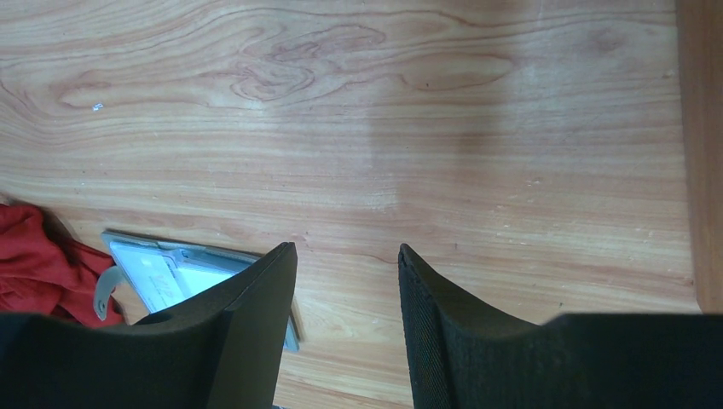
(1) What's the z-distance of point (x=272, y=113) from the camera? (Unit: inches)
Solution: About 7.3 in
(2) Okay, point (x=685, y=259) versus point (x=369, y=289): which one's closer to the camera?
Solution: Point (x=685, y=259)
(3) In terms of distance to the camera, which is greater: point (x=133, y=59) or point (x=66, y=210)?
Solution: Point (x=66, y=210)
(4) Can you estimate how far point (x=391, y=149) is from point (x=272, y=113)? (Unit: inches)
Solution: About 2.5 in
(5) Quick one: depth of point (x=391, y=149)? (Unit: inches)
Solution: About 7.0 in
